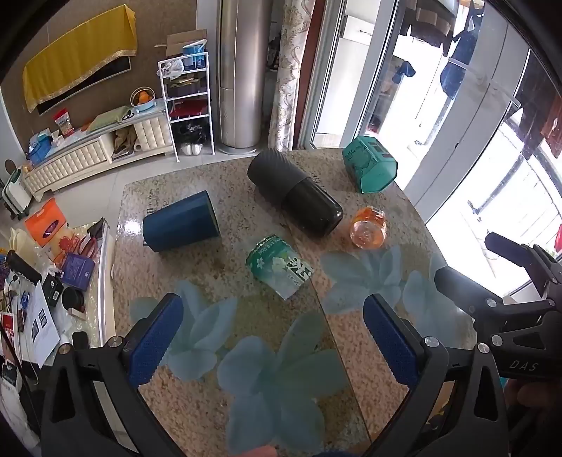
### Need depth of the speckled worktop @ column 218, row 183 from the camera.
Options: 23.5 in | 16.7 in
16.7 in

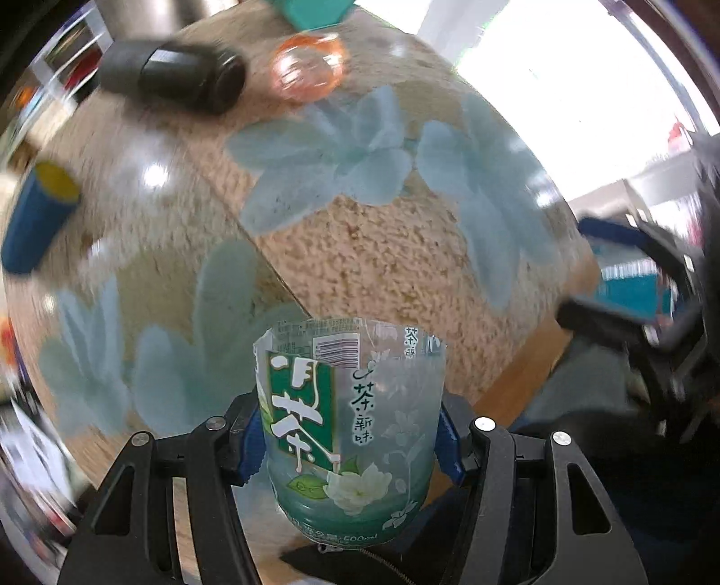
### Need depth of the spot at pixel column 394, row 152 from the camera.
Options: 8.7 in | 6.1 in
8.7 in

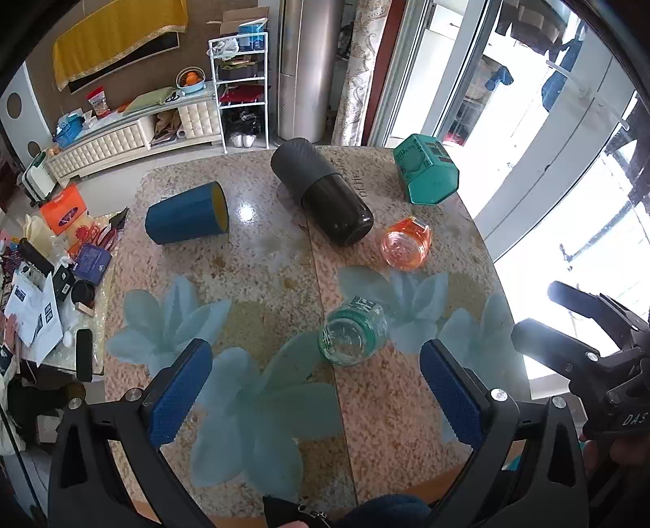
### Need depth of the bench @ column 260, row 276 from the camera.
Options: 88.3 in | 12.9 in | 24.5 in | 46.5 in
12.9 in

